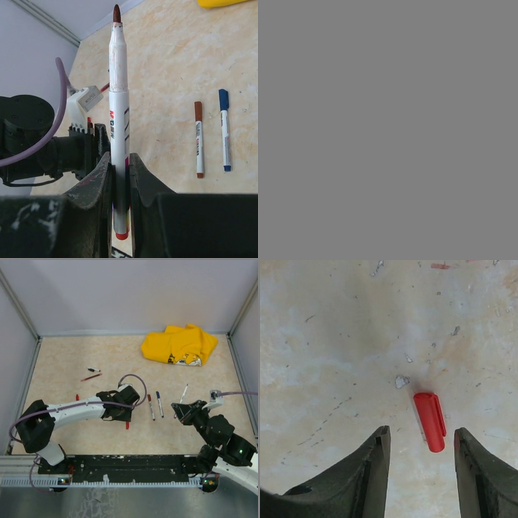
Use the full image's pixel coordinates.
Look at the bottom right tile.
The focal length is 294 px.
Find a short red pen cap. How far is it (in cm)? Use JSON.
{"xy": [431, 422], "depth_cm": 18.2}
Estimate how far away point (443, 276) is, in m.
0.153
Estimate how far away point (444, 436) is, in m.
0.194
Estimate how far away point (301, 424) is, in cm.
18.2
